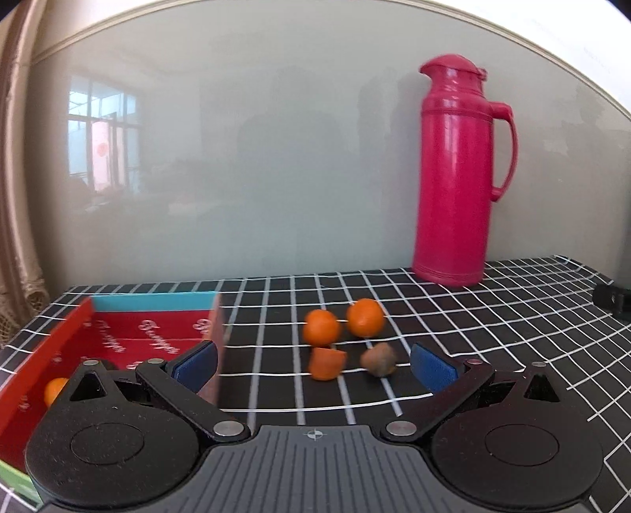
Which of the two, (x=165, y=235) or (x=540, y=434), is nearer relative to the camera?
(x=540, y=434)

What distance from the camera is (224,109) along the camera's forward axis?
424 millimetres

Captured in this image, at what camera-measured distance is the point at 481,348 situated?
0.285m

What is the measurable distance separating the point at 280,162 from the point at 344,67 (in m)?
0.209

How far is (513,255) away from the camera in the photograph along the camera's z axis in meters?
0.579

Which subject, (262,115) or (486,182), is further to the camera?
(262,115)

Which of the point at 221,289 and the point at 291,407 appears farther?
the point at 221,289

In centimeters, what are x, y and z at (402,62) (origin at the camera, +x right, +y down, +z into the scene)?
(15.9, -38.3, 42.1)

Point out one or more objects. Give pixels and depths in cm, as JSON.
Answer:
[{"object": "brown kiwi", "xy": [379, 358], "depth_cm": 24.6}, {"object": "tall pink thermos jug", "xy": [458, 174], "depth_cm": 39.5}, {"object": "black checked tablecloth", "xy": [493, 316], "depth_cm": 34.7}, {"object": "red open box", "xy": [130, 339], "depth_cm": 29.4}]

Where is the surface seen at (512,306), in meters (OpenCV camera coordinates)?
(0.296, 0.051, 0.368)

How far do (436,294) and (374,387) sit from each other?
0.735ft

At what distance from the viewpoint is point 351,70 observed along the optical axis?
422 millimetres

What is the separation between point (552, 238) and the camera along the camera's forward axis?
1.896 feet

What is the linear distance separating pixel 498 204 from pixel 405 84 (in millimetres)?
318

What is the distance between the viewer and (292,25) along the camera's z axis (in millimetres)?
380

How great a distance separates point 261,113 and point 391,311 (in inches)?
14.65

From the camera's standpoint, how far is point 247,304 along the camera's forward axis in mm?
402

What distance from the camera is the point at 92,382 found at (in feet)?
0.234
